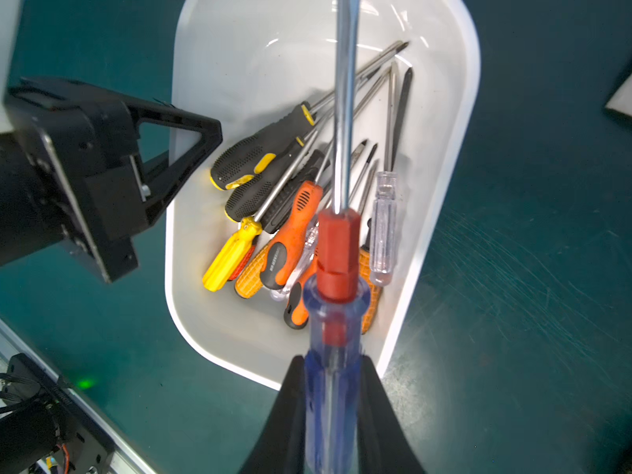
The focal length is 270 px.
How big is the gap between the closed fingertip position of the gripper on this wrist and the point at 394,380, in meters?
0.16

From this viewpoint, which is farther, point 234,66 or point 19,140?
point 234,66

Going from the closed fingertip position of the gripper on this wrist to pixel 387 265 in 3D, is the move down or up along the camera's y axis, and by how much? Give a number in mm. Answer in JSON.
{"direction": "up", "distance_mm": 31}

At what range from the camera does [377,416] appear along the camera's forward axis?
0.231 feet

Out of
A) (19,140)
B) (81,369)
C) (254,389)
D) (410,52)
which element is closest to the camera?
(19,140)

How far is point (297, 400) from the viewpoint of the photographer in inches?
2.94

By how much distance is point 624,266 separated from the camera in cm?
17.8

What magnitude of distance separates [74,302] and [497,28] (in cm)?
52.2

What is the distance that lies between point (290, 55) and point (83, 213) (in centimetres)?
17.0

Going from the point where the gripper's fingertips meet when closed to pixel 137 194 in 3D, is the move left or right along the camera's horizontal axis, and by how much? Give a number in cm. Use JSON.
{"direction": "left", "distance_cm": 8.8}

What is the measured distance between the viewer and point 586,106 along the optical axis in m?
0.18

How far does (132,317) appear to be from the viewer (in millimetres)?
317

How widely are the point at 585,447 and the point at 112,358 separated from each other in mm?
463

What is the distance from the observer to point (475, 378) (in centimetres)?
21.0

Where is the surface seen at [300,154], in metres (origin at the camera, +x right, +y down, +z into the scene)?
(-0.011, -0.056, 0.193)

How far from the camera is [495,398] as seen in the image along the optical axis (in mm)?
206

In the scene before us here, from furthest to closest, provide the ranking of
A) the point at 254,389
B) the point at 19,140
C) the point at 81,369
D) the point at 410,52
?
1. the point at 81,369
2. the point at 254,389
3. the point at 410,52
4. the point at 19,140

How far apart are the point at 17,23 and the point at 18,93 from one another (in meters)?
0.45

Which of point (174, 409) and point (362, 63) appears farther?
point (174, 409)

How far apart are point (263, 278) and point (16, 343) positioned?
1.445ft

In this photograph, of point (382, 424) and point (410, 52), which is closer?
point (382, 424)

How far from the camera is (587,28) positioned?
0.582 ft

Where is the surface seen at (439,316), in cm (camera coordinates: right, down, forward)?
(10.0, 6.0, 21.5)

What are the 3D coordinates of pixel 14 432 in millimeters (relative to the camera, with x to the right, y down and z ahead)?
(-344, 208, 314)

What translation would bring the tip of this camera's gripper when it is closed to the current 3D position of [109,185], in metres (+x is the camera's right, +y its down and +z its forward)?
(-0.092, -0.069, 0.016)

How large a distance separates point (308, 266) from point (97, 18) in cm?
38.0

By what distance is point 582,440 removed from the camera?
19.1 centimetres
